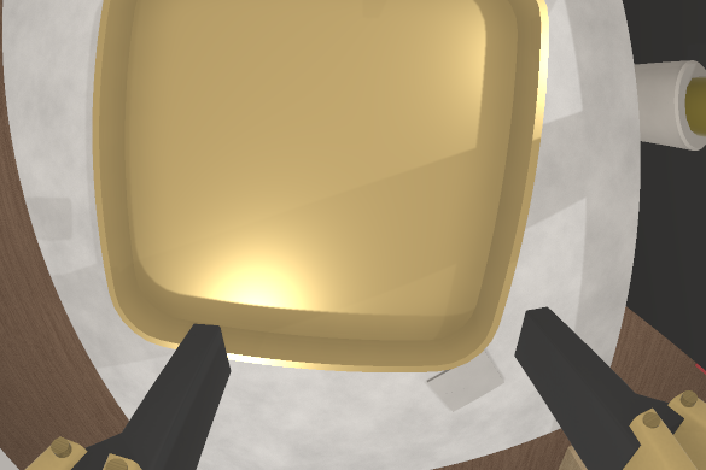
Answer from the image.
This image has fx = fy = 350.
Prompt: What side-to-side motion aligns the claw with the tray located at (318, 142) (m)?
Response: Left by 0.025 m

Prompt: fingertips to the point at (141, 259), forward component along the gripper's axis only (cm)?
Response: 14.7 cm

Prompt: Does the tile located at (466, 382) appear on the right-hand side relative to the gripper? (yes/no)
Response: Yes

